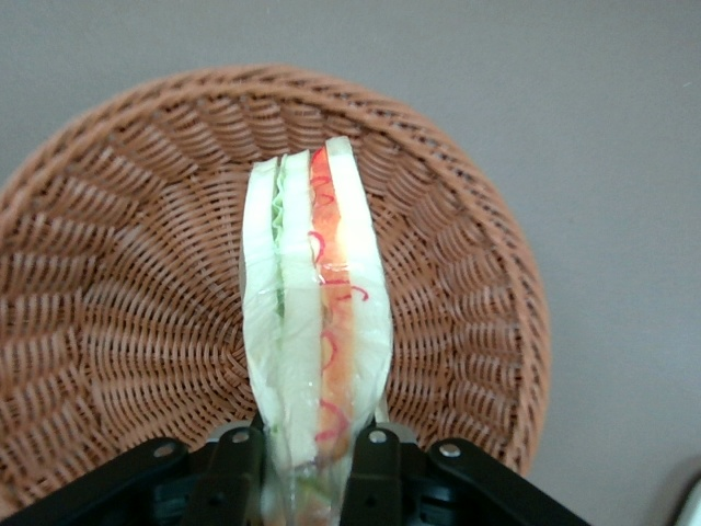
**Which sits closer to the camera, the spot at (612,421) or the spot at (329,477), in this frame?
a: the spot at (612,421)
b: the spot at (329,477)**
b

**the spot at (140,424) vs the spot at (454,178), which is further away
a: the spot at (140,424)
b: the spot at (454,178)**
a

**Depth reading at the spot at (549,410)?
a: 0.162 meters
b: 0.277 meters
c: 0.474 meters**
b

**From where this photo was taken, how far away is the spot at (628,63)?
a: 0.162 meters
b: 0.265 meters
c: 0.704 meters
d: 0.432 meters**
b

**How far back from the lens is the spot at (244,163)?
a: 0.244 meters
b: 0.166 meters
c: 0.357 meters
d: 0.114 meters**
a

**What's the 3D distance the spot at (612,421) to the spot at (140,424)?
a: 1.346 meters
b: 0.300 meters
c: 0.635 meters**
b

**what's the real distance the spot at (329,477) to the spot at (454,178)
a: 0.218 meters
b: 0.143 meters**
b

